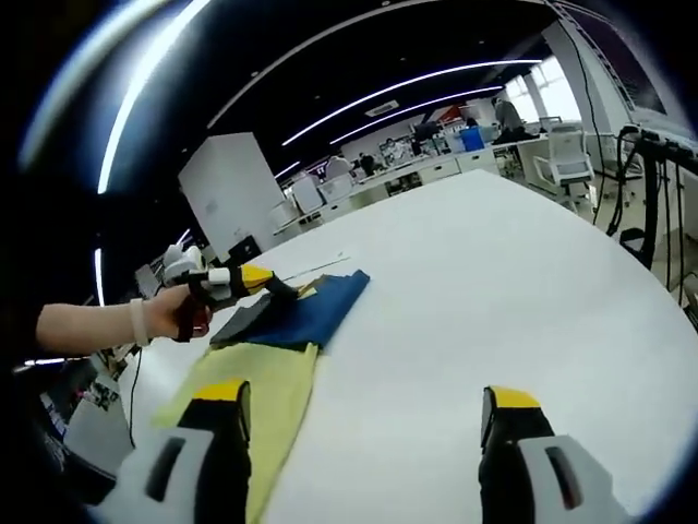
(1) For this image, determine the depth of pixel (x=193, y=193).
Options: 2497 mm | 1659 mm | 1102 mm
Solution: 2497 mm
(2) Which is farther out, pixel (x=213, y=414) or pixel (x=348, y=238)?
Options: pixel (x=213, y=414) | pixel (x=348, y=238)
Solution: pixel (x=348, y=238)
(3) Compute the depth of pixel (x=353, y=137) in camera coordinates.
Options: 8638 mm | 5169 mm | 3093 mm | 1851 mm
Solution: 5169 mm
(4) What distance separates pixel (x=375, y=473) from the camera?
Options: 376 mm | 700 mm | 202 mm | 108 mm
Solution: 108 mm
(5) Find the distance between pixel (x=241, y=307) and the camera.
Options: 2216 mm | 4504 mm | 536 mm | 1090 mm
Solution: 536 mm
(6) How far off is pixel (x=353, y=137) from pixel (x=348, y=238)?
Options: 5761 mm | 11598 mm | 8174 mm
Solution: 5761 mm
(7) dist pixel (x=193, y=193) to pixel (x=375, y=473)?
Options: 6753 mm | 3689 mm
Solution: 3689 mm
